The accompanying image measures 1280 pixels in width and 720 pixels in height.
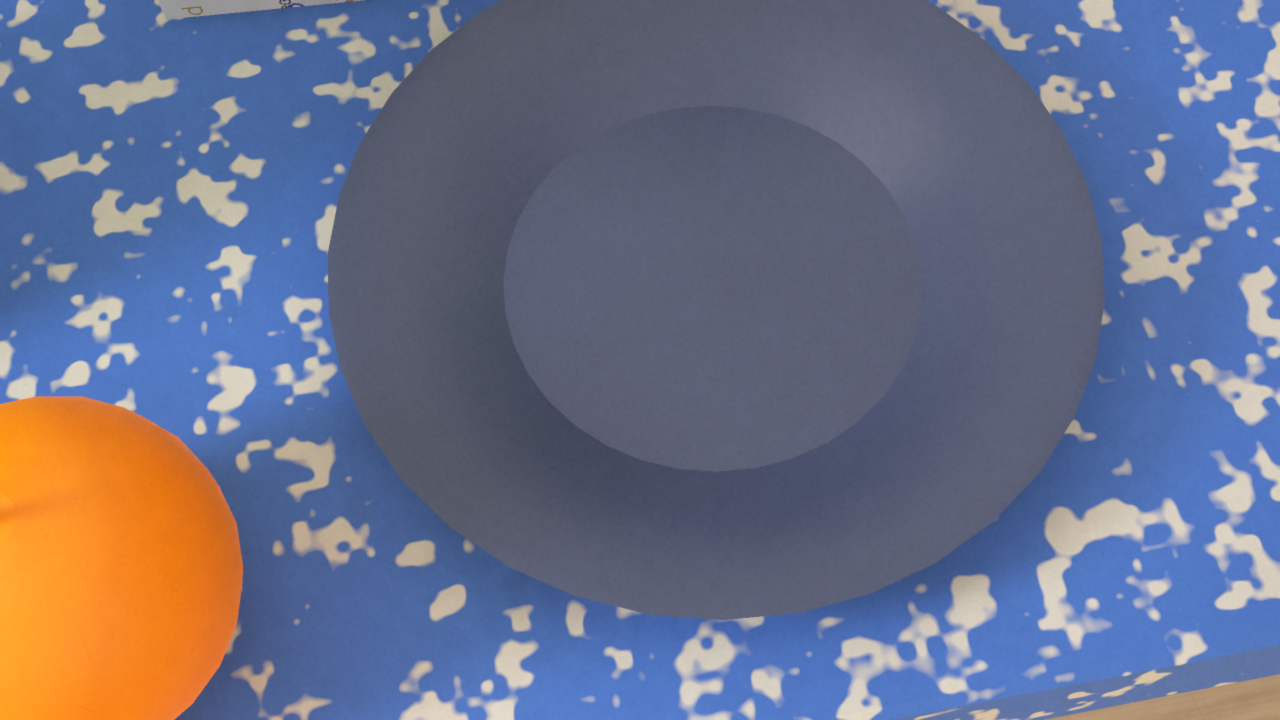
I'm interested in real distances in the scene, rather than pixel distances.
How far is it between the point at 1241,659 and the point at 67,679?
20.7 centimetres

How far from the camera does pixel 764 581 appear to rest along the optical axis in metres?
0.284

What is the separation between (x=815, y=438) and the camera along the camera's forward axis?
0.308 meters

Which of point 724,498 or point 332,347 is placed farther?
point 332,347

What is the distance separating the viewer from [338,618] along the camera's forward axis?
298 mm

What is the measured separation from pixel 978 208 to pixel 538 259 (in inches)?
3.52

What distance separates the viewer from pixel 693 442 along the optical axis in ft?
1.011

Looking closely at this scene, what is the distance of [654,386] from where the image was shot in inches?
12.35

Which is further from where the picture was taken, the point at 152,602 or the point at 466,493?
the point at 466,493

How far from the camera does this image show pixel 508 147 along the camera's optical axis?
1.095ft

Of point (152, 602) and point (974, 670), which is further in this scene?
point (974, 670)

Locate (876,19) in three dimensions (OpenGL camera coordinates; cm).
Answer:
(5.0, 7.2, -33.9)

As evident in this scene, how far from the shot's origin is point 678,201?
0.333 m

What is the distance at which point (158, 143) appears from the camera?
1.137ft

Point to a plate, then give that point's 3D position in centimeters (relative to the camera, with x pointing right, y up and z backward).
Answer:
(716, 294), at (1.5, 1.3, -32.3)

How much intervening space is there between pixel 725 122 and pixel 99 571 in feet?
0.530

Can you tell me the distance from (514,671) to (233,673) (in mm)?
52

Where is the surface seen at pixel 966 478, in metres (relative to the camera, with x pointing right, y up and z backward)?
(0.060, -0.022, -0.292)
